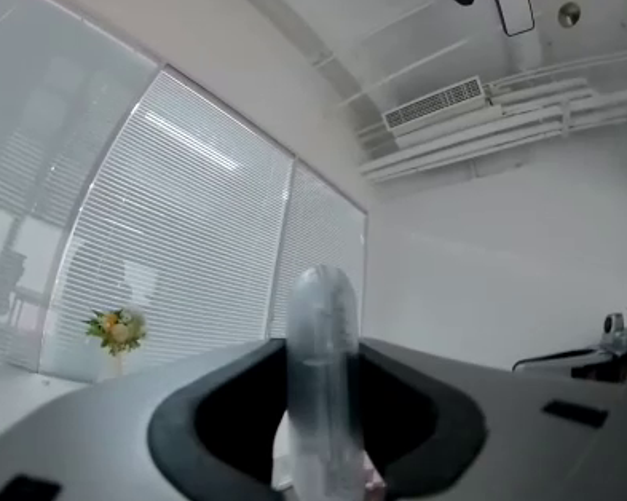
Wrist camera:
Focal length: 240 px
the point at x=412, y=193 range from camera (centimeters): 251
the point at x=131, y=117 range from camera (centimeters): 85
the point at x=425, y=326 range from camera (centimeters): 205
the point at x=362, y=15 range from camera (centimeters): 133
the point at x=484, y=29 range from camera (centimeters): 120
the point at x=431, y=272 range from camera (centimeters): 216
